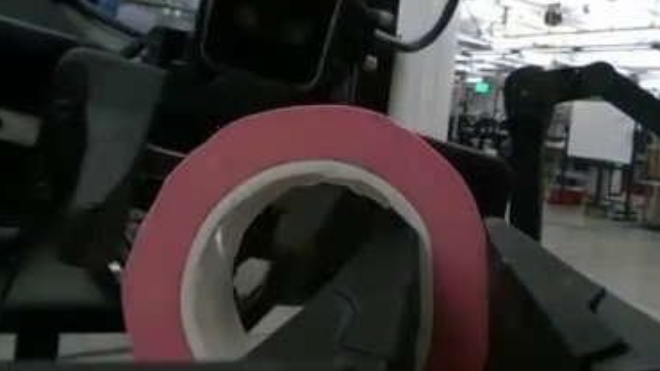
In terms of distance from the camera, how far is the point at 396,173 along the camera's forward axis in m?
0.099

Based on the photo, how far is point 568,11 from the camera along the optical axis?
442.3 centimetres

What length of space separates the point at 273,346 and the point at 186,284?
0.045m

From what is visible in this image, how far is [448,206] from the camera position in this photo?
0.318 feet

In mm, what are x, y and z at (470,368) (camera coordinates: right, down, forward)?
(23, 30, 95)

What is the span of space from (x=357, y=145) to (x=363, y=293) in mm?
32

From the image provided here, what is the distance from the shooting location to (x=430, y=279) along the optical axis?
0.095m

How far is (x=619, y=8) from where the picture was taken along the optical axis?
14.305 ft

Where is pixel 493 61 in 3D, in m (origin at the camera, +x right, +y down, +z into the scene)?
(1.343, -1.017, 4.578)

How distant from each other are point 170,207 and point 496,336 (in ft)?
0.196

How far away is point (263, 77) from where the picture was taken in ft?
0.616

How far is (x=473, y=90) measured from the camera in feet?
15.186

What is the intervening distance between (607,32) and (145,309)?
198.51 inches

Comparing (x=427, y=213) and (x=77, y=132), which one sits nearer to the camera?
(x=427, y=213)

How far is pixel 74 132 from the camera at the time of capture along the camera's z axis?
192 millimetres

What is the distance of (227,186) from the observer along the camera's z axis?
0.104m

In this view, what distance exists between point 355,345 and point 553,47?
4941 millimetres

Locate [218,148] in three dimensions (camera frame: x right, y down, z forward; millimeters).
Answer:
(-19, -7, 105)
